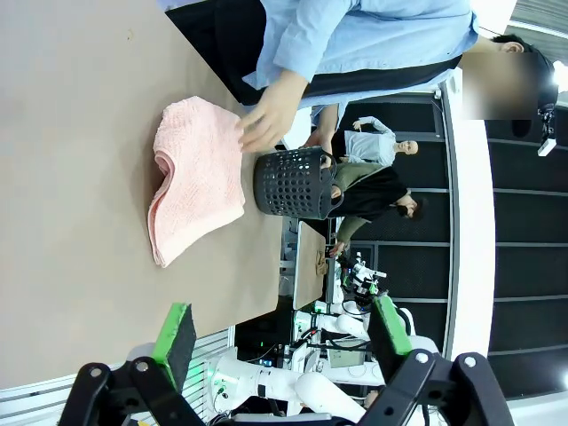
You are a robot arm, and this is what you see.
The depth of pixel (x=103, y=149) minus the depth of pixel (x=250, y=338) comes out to -178.5 cm.
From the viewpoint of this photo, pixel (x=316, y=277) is 271.0 cm away.
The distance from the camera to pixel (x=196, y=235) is 60.6 cm.
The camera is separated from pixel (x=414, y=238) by 470.3 cm.
